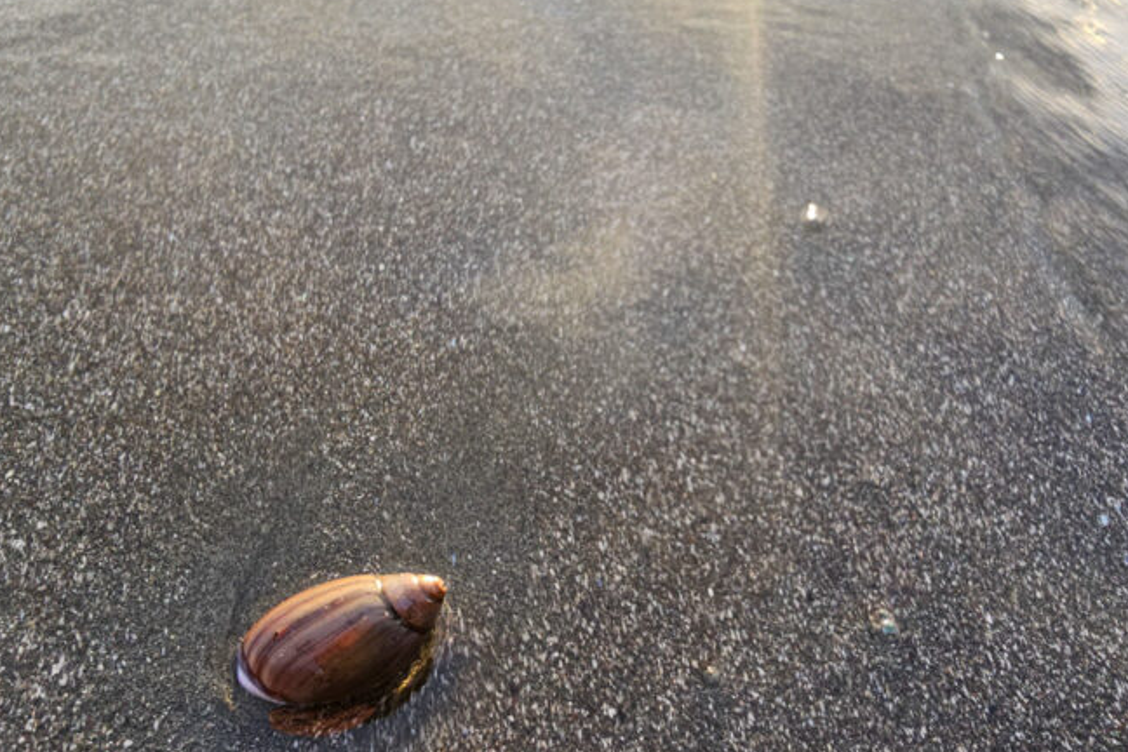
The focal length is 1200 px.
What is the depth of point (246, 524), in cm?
25.3
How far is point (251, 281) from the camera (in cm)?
30.3
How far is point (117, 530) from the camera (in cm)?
24.8
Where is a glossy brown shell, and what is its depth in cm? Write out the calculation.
Location: (342, 639)
Opposite edges: (237, 681), (446, 592)
Span in the image = √((446 − 237)² + (681 − 592)²) = 227 px
Physical span ≈ 4.2 cm
Distance = focal length × physical span / span in the image = 1200 × 4.2 / 227 = 22.2 cm
